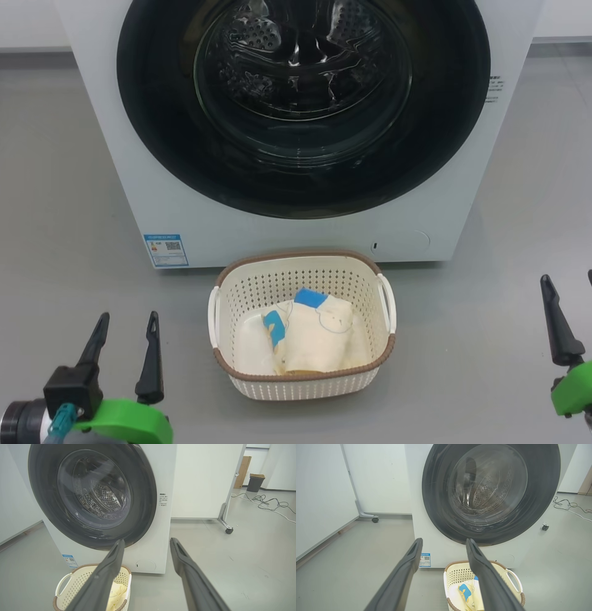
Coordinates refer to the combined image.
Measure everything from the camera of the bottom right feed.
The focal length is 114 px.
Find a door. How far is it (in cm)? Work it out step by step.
Location: (434, 504)
Opposite edges: (422, 495), (553, 495)
Size in the image = 553 − 422 = 131 px
Real size ≈ 47.0 cm
Depth = focal length × real size / size in the image = 114 × 47.0 / 131 = 40.9 cm
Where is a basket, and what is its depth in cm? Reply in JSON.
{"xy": [455, 577], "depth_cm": 55.3}
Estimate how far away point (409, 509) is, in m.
1.15
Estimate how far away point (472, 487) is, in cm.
45.6
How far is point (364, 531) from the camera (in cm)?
101.9
